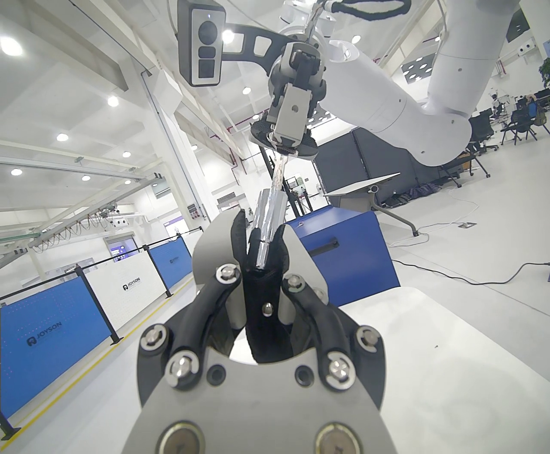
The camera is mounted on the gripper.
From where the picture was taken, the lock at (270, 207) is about 0.13 meters away.
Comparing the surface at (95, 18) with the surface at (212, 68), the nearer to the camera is the surface at (212, 68).
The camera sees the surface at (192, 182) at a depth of 5.64 meters.
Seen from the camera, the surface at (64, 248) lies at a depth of 4.74 meters.
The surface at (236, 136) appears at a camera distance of 7.57 meters.
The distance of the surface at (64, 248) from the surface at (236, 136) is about 6.16 meters.
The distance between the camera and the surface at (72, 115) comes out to 3.90 meters.
